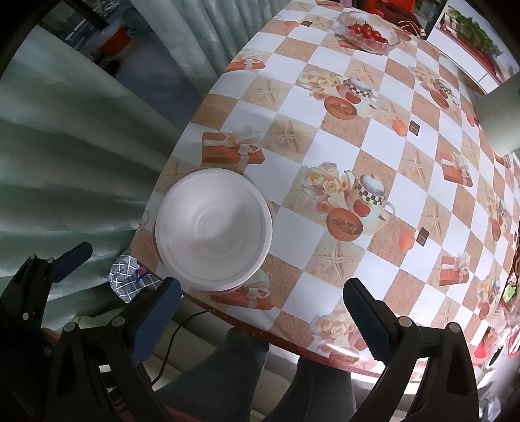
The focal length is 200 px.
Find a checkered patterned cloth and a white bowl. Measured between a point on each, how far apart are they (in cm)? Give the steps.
Checkered patterned cloth: pixel (293, 65), depth ≈ 26.8 cm
White bowl: pixel (214, 226), depth ≈ 26.0 cm
Offset across the image ≈ 30.1 cm
Depth offset = 26.8 − 26.0 = 0.8 cm
Distance = √(offset across the image² + depth offset²) = √(30.1² + 0.8²) = 30.1 cm
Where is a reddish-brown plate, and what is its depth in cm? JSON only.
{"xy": [338, 107], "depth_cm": 25.8}
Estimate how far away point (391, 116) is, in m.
0.244
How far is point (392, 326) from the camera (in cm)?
6.3
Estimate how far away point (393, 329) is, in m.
0.061
